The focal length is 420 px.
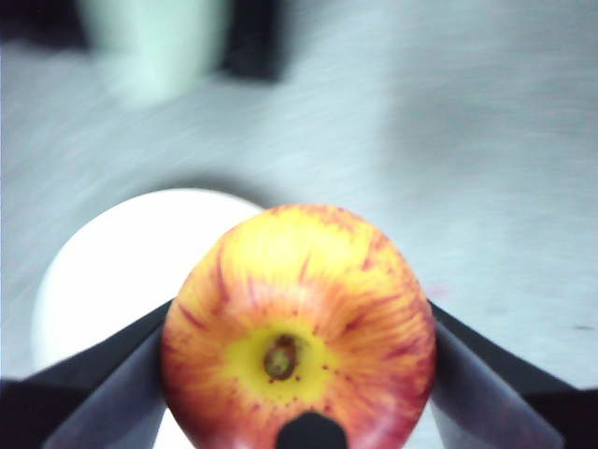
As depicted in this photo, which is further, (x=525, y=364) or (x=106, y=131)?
(x=106, y=131)

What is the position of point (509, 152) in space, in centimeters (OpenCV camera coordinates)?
(12.6, -4.4, 26.3)

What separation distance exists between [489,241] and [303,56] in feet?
0.555

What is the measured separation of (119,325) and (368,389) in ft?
0.871

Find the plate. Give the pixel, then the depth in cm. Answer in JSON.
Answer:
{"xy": [113, 271], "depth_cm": 30.4}

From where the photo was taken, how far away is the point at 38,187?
30.9 centimetres

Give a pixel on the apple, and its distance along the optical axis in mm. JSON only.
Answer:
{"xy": [297, 327], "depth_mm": 87}

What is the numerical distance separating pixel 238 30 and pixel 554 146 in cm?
20.3

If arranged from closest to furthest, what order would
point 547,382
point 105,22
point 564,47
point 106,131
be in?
point 547,382, point 564,47, point 105,22, point 106,131

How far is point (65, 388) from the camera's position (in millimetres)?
72

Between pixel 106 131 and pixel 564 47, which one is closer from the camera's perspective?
pixel 564 47

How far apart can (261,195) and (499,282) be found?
164mm

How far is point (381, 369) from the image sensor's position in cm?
8.8

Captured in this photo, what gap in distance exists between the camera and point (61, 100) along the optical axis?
0.995 ft

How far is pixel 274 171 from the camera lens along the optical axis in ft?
0.933

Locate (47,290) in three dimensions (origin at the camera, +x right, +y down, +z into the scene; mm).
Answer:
(-190, 49, 311)

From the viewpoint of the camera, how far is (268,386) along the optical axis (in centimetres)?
8.8

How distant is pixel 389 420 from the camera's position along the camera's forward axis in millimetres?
88

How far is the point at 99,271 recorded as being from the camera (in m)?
0.305
